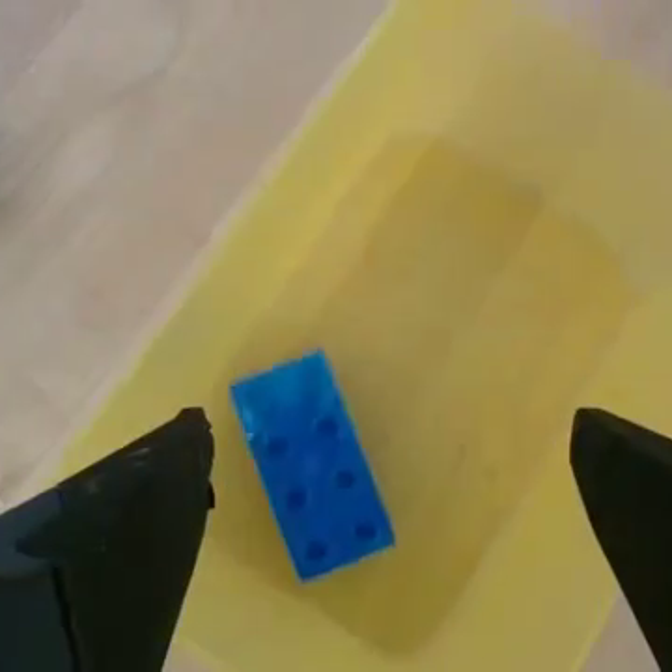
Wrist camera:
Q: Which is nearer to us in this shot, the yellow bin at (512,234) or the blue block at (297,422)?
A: the blue block
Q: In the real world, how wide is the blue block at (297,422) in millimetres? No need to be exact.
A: approx. 31 millimeters
